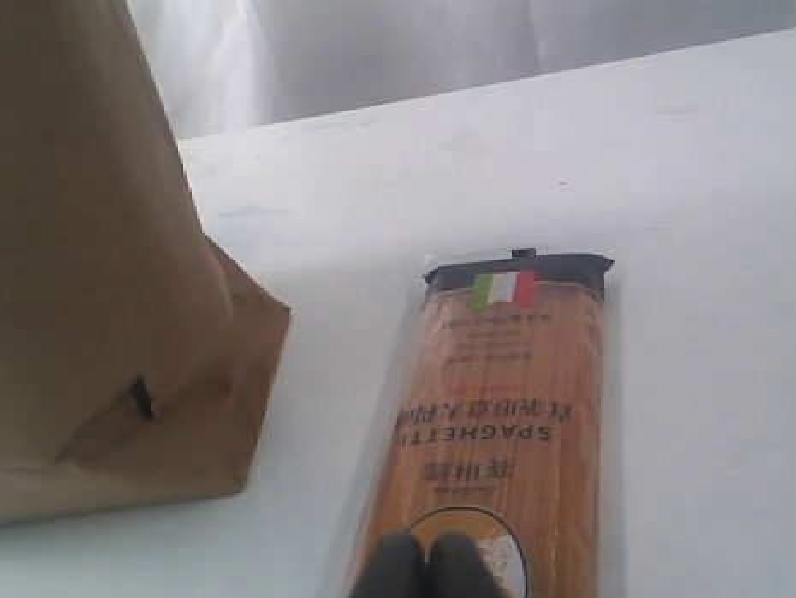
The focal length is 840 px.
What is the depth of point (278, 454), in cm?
41.4
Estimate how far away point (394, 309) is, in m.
0.50
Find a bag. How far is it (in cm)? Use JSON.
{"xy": [71, 355], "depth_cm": 33.2}
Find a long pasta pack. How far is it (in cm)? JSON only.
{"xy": [492, 446], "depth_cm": 35.4}
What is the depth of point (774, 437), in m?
0.35
